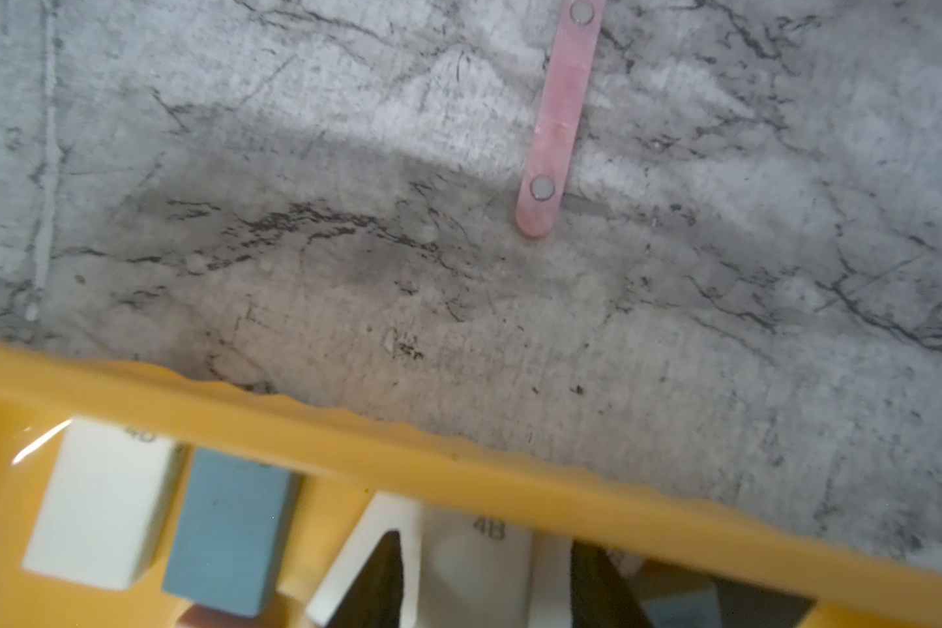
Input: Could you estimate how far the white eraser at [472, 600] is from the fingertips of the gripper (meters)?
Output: 0.008 metres
